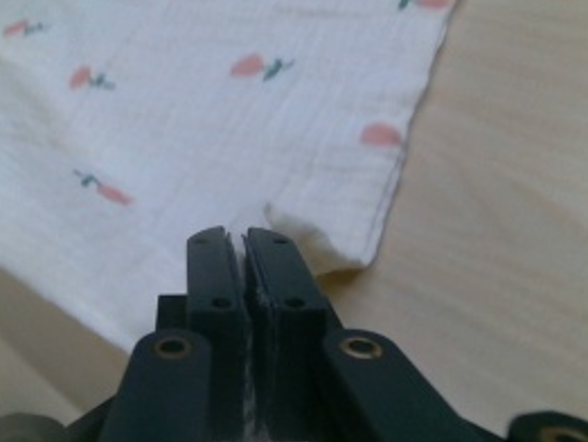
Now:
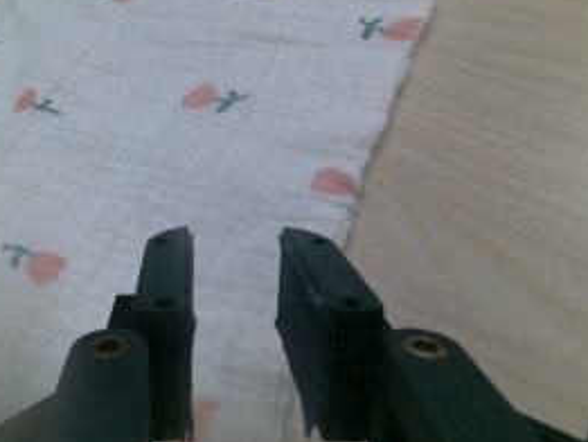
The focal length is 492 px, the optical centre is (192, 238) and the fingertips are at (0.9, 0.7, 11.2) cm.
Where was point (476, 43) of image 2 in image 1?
[510, 10]
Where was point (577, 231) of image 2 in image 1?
out of view
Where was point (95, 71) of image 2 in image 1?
[144, 48]
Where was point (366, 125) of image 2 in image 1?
[409, 84]
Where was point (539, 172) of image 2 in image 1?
[582, 129]
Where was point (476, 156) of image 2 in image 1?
[517, 112]
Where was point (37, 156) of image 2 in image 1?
[96, 127]
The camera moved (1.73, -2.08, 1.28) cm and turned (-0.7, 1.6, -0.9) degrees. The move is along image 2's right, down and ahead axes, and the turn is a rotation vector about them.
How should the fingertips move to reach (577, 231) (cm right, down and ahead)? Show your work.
In image 1: out of view, so can't triangulate
Depth by eye ≈ 15.7 cm
Right of the camera = (x − centre x) × depth / focal length = (577 − 192) × 15.7 / 492 = 12.3 cm
Down from the camera = (y − centre y) × depth / focal length = (231 − 238) × 15.7 / 492 = -0.2 cm
Offset = (right, down, depth) − fingertips = (12.3, -0.2, 15.7) − (0.9, 0.7, 11.2) = (11.4, -0.9, 4.5) cm
If I closed now, would that point be between the fingertips? no
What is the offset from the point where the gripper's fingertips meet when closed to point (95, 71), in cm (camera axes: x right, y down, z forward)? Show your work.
In image 1: (144, 48)
Lens distortion: small
Corrected for the turn = (144, 48) rotated by (0.7, -1.6, 0.9) degrees = (133, 40)
Disparity in x = 133 − 95 = 38 px
Pixels from centre = 133 − 192 = -59 px
Depth = (focal length × move right − pixels from centre × move ahead) / disparity = (492 × 1.73 − (-59) × 1.28) / 38 = (851.16 − (-75.52)) / 38 = 926.68 / 38 = 24.4 cm
Right of the camera = (x − centre x) × depth / focal length = (95 − 192) × 24.4 / 492 = -4.8 cm
Down from the camera = (y − centre y) × depth / focal length = (71 − 238) × 24.4 / 492 = -8.3 cm
Offset = (right, down, depth) − fingertips = (-4.8, -8.3, 24.4) − (0.9, 0.7, 11.2) = (-5.7, -9.0, 13.2) cm
If I closed now, would that point be between the fingertips? no
